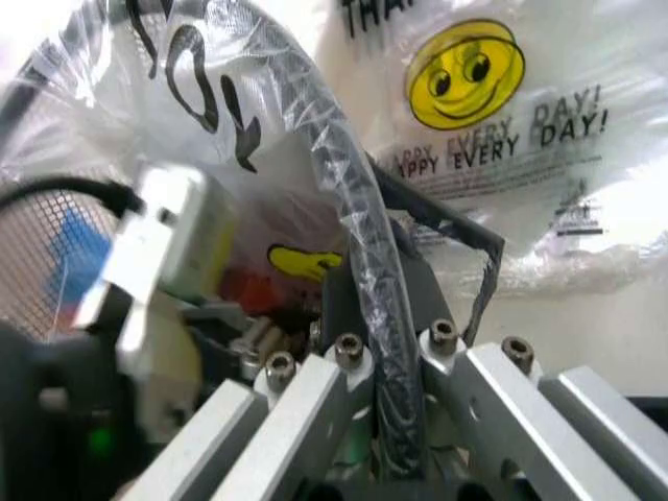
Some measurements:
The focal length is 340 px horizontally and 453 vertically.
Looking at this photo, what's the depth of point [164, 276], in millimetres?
The depth is 127mm.
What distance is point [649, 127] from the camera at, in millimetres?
Looks like 270mm.
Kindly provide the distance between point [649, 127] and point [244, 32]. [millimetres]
Around 329mm, point to point.
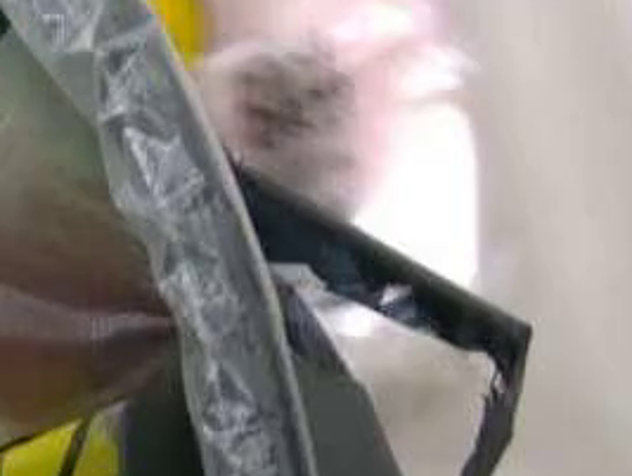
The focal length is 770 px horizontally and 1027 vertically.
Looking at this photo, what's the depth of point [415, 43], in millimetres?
The depth is 353mm.
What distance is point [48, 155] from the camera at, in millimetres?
Looks like 113mm.
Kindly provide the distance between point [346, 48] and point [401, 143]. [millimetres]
Around 40mm, point to point.
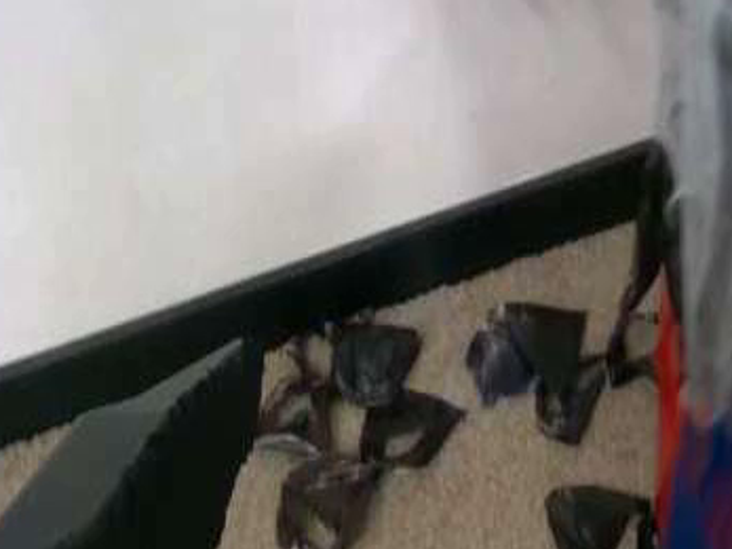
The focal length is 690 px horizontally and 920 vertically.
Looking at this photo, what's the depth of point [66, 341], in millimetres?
The depth is 502mm.
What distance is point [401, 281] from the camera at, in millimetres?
Looks like 517mm.
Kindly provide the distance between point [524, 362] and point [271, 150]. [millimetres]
Around 197mm, point to point.
